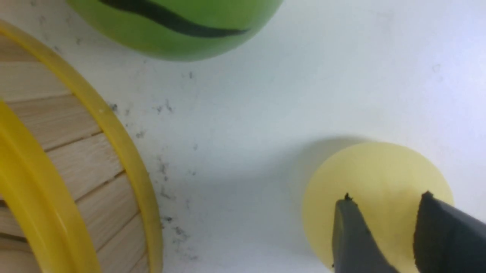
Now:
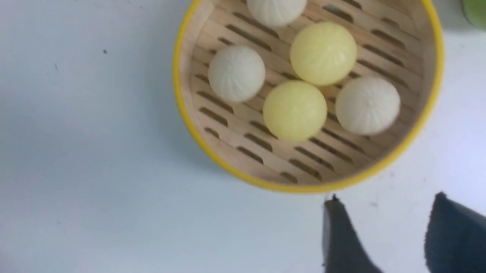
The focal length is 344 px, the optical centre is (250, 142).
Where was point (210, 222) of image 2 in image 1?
out of view
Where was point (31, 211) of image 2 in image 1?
out of view
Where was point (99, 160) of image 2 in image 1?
out of view
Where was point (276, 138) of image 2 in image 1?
out of view
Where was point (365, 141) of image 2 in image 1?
out of view
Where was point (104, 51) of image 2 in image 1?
out of view
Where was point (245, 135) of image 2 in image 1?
out of view
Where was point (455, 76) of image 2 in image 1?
[209, 137]
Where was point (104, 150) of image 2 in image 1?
out of view
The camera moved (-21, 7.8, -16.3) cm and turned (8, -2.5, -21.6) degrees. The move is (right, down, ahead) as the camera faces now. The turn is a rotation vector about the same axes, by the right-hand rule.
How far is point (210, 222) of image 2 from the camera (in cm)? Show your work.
In image 1: out of view, so can't triangulate
Estimated depth ≈ 36.1 cm
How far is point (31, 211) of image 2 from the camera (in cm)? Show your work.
In image 1: out of view, so can't triangulate
Estimated depth ≈ 40.4 cm
